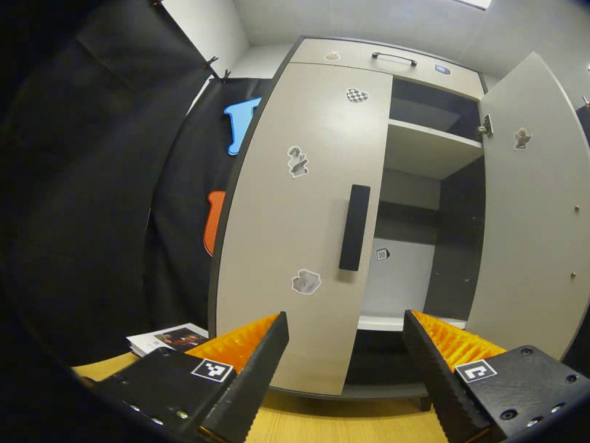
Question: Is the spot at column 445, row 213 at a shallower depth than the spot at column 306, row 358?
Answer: nope

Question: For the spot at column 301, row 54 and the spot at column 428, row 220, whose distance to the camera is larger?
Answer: The spot at column 428, row 220.

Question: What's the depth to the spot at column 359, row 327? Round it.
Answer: That's 37 centimeters.

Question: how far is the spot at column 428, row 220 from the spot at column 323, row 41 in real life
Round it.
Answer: That's roughly 64 centimeters.

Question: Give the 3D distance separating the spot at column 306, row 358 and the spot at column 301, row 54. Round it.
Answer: My estimate is 70 centimeters.

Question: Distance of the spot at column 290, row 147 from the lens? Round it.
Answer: It's about 38 centimeters away.

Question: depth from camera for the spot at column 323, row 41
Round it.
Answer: Somewhere near 42 centimeters.

